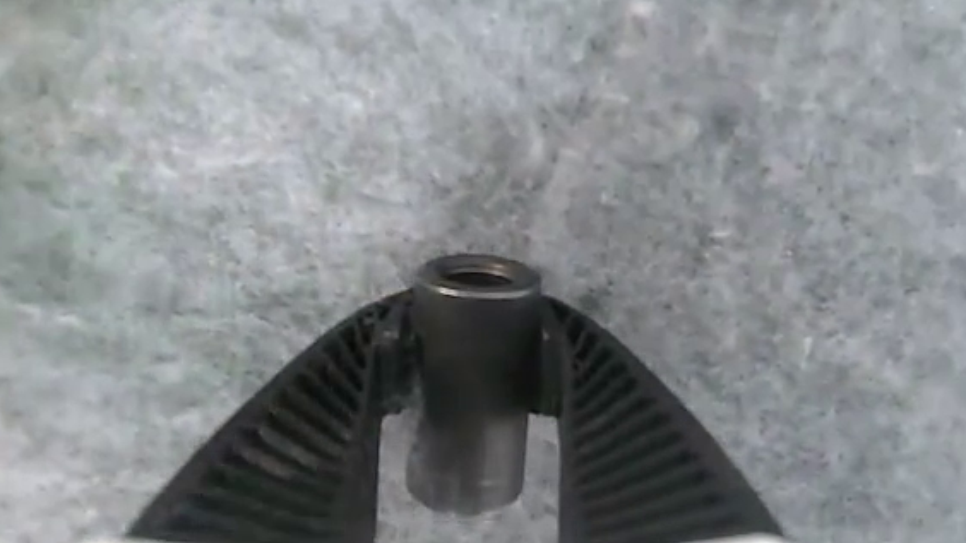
**Find the depth of the dark sleeve. (in cm) Number only.**
11.1

**Does the dark sleeve fit in 0.8 centimeters of space side to side? Answer yes or no.**
No.

**What's the span of the dark sleeve along its longest direction in cm? Number only.**
3.8

